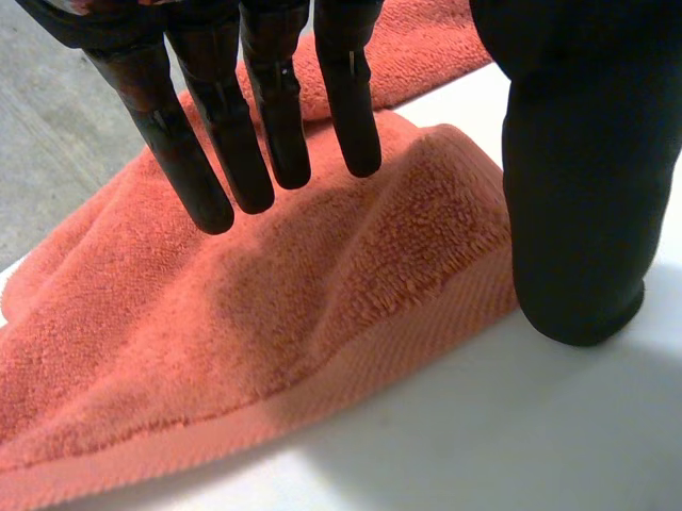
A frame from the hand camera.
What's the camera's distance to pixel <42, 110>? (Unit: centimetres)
Depth: 53.0 centimetres.
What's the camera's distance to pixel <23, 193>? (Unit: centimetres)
Depth: 53.3 centimetres.
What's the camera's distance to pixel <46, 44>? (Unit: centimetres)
Depth: 52.2 centimetres.
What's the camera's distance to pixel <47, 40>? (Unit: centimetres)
Depth: 52.3 centimetres.
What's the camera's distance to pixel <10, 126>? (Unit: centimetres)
Depth: 51.4 centimetres.
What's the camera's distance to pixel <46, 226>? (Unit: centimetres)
Depth: 55.2 centimetres.
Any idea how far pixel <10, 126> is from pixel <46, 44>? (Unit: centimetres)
About 11.3 centimetres apart.
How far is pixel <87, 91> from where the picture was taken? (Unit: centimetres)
The depth is 55.6 centimetres.
